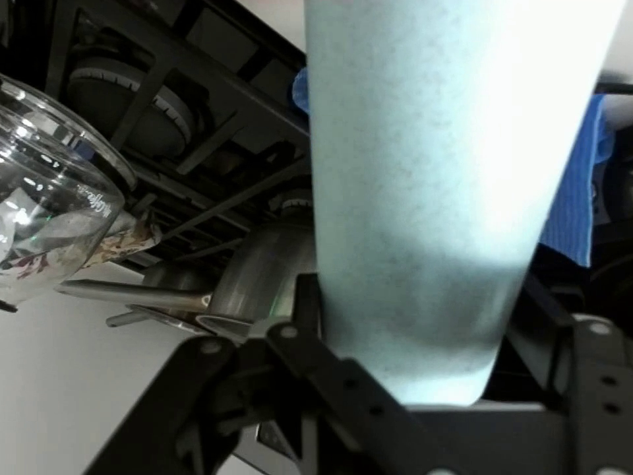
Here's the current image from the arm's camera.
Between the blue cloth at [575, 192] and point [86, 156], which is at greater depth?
point [86, 156]
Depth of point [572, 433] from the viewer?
7.8 cm
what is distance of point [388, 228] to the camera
11.3 cm
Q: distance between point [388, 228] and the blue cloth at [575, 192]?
16.5 cm
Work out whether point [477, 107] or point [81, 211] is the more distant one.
point [81, 211]
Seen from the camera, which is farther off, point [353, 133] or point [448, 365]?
point [448, 365]
